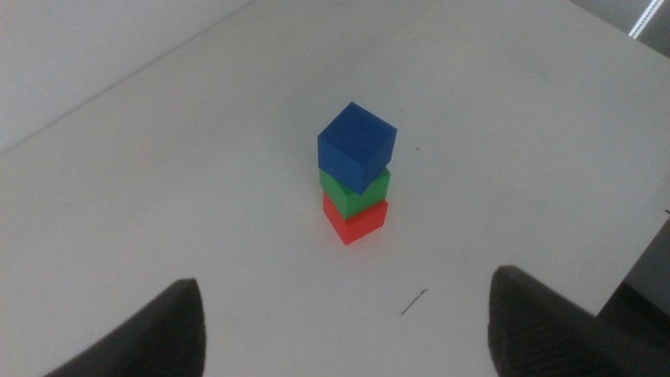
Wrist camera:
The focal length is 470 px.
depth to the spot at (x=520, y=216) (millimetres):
529
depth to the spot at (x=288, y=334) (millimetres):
465
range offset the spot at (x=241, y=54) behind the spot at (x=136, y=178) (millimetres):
117
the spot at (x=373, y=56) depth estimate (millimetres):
686
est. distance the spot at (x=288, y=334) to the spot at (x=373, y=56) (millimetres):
413
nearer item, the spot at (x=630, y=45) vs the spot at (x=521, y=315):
spot at (x=521, y=315)
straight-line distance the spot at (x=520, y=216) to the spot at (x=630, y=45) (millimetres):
344
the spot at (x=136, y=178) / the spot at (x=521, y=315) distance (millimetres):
554
